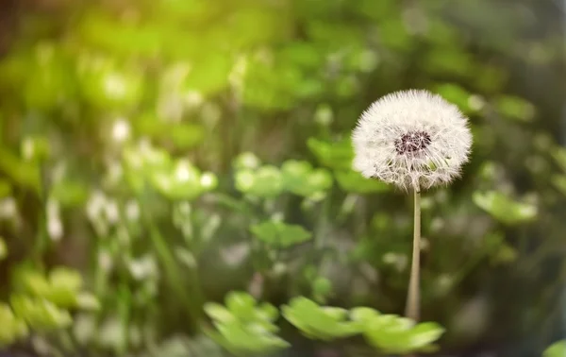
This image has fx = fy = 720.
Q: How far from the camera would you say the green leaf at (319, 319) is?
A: 27.4 centimetres
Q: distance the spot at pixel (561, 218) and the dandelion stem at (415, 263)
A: 5.7 centimetres
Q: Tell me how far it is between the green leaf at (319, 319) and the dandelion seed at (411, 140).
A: 7.6 centimetres
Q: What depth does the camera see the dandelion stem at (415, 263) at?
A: 27.1 centimetres
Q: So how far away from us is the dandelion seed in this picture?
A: 25.8 centimetres
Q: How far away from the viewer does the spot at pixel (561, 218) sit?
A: 27.1 centimetres
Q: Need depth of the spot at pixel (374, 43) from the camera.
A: 28.3 centimetres
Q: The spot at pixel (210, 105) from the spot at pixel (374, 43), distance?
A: 6.9 centimetres
